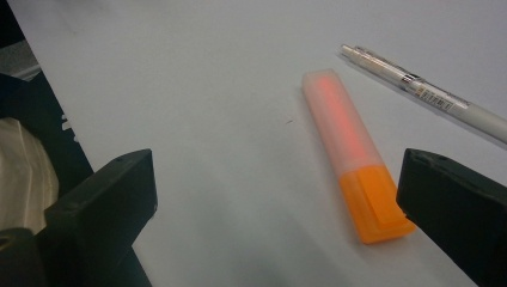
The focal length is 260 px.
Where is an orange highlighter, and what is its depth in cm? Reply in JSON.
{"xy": [355, 157], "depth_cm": 14.7}
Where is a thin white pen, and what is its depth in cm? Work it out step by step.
Position in the image: (432, 97)
Opposite edges: (421, 100), (430, 83)
Size in pixels = sqrt((430 - 421)^2 + (100 - 83)^2) = 19 px
Actual size ≈ 1.3 cm
Depth = focal length * actual size / size in pixels = 260 * 1.3 / 19 = 17.8 cm
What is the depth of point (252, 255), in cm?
13.5
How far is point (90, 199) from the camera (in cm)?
6.2
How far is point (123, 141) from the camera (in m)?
0.176
